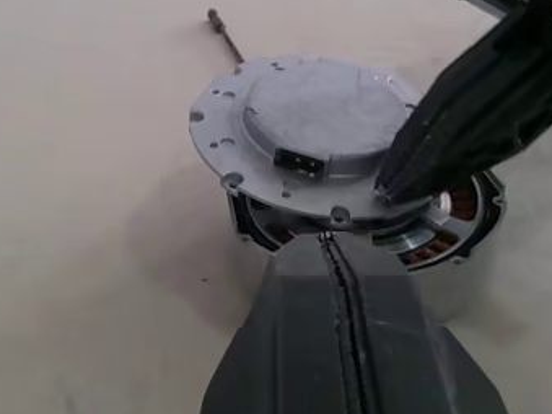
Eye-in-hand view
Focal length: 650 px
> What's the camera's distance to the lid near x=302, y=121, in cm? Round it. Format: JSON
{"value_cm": 18}
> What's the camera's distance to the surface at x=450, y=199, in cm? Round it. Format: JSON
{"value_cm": 18}
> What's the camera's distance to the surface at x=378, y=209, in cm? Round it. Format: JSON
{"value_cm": 17}
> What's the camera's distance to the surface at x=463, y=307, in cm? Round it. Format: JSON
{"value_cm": 17}
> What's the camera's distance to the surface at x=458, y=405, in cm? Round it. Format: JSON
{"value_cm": 6}
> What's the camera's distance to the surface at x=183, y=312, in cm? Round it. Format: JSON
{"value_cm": 18}
